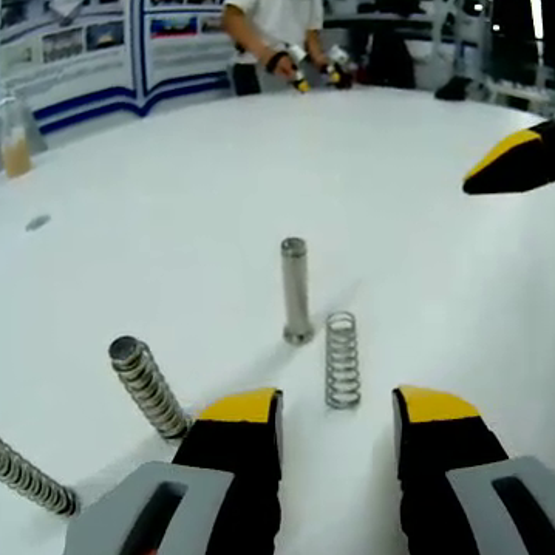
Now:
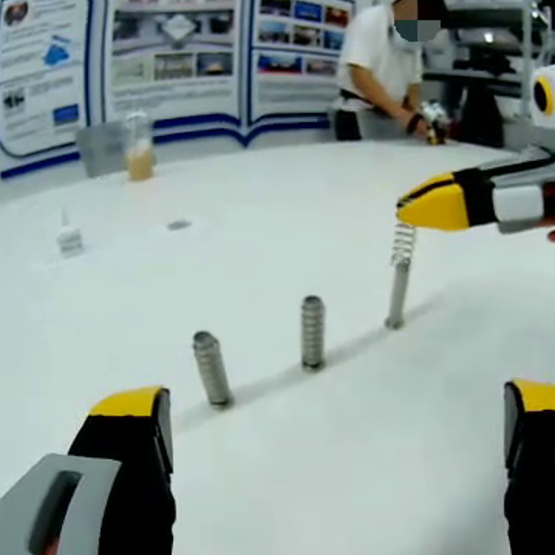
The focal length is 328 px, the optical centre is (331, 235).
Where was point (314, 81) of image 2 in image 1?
[211, 40]
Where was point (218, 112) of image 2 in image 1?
[112, 86]
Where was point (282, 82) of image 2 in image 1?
[177, 45]
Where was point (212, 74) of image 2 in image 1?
[103, 47]
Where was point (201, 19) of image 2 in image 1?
out of view
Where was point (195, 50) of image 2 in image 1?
[84, 23]
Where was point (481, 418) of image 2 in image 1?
hidden
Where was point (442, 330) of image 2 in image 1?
[377, 334]
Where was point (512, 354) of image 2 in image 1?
[490, 358]
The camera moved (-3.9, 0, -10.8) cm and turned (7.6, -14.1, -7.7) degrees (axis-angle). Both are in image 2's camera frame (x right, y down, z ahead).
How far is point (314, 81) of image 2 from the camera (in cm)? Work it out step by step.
In image 1: (211, 40)
Lens distortion: too large to triangulate
Depth by eye ≈ 242.6 cm
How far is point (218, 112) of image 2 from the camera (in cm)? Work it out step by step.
In image 1: (112, 86)
Lens distortion: too large to triangulate
Depth by eye ≈ 206.2 cm
